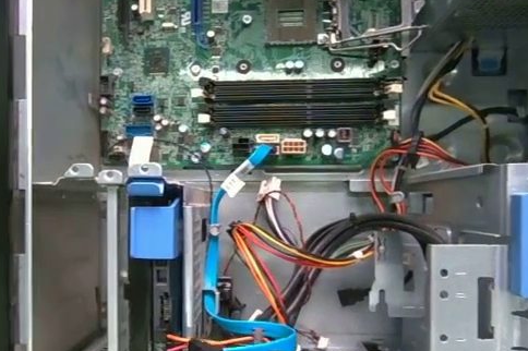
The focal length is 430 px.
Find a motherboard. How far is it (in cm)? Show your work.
Pixel: (242, 43)
Opposite edges: (102, 52), (402, 52)
Size in the image = 402 - 102 = 300 px
Actual size ≈ 24.1 cm
Depth = focal length * actual size / size in the image = 430 * 24.1 / 300 = 34.5 cm
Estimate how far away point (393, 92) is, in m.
0.321
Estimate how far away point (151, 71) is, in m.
0.356
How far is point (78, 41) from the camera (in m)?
0.324
